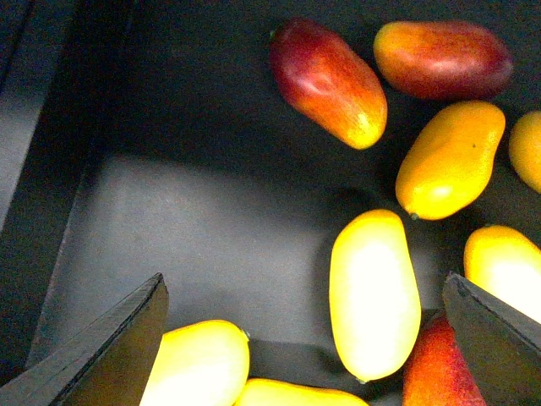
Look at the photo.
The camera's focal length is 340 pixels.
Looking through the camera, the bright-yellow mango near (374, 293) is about 22 centimetres away.
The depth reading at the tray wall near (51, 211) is 23 centimetres.
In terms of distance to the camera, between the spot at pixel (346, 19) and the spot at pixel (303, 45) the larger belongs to the spot at pixel (346, 19).
